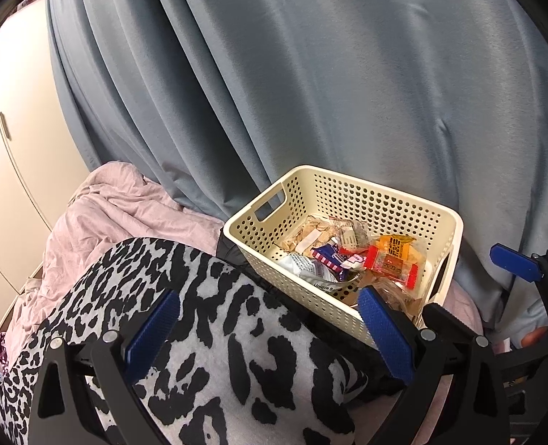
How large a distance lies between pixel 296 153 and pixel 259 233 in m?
0.152

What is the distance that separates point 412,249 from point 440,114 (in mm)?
191

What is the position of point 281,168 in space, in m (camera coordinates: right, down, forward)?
(0.013, -0.092, 0.374)

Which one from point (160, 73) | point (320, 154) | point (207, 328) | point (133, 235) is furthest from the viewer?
point (133, 235)

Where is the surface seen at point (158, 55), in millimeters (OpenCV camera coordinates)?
(-191, -282, 256)

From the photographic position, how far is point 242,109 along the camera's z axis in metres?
0.305

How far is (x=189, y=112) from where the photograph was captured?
13.16 inches

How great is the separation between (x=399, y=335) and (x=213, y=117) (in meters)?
0.406

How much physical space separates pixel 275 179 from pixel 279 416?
13.57 inches

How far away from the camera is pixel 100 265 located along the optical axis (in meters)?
0.264

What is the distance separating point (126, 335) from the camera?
0.062 meters

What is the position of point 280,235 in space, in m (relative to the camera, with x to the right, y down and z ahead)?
(0.011, 0.024, 0.400)

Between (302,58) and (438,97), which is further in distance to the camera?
(302,58)

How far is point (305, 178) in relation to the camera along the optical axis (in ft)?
1.290

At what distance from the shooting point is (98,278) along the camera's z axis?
24.2 centimetres

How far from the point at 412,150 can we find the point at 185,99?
36.1cm

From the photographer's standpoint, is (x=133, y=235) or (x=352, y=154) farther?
(x=133, y=235)

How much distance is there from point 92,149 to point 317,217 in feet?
3.846

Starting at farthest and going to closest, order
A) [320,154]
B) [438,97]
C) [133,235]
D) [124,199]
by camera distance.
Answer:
1. [124,199]
2. [133,235]
3. [320,154]
4. [438,97]

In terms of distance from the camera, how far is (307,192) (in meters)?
0.411

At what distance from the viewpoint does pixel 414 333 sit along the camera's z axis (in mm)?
66

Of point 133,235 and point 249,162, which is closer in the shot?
point 249,162

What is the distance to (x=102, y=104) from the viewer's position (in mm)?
510
